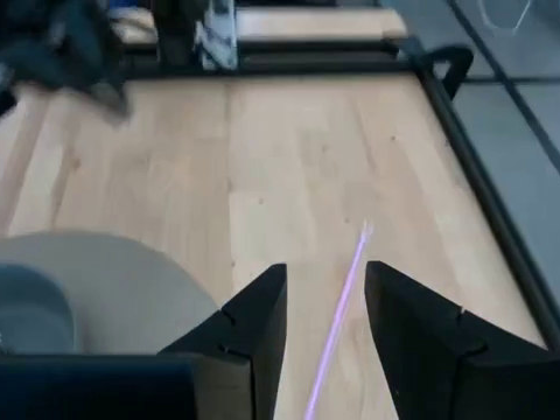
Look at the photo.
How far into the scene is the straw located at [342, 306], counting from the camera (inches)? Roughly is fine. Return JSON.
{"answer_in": 15}
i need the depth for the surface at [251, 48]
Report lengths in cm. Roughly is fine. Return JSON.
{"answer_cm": 60}
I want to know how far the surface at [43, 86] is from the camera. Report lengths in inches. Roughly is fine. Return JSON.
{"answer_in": 10}
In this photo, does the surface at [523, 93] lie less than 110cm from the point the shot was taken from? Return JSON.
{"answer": false}
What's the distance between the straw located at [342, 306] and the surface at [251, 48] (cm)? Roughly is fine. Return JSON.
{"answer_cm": 43}
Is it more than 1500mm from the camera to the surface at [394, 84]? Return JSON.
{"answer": false}
